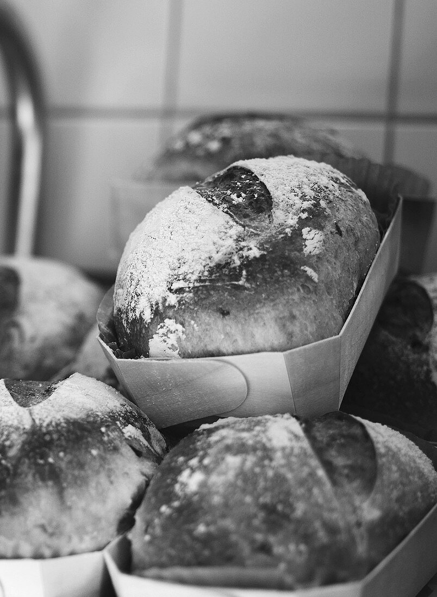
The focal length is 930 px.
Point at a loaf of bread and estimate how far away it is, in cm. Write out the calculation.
Position in the image: (246, 261)
Edges: (115, 315), (372, 211)
Size in pixels = sqrt((372 - 115)^2 + (315 - 211)^2) = 277 px
Physical size ≈ 14.0 cm
Distance = focal length * physical size / size in pixels = 930 * 14.0 / 277 = 47.0 cm
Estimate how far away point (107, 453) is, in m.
0.440
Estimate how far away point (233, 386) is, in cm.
45.9
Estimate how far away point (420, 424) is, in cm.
54.0
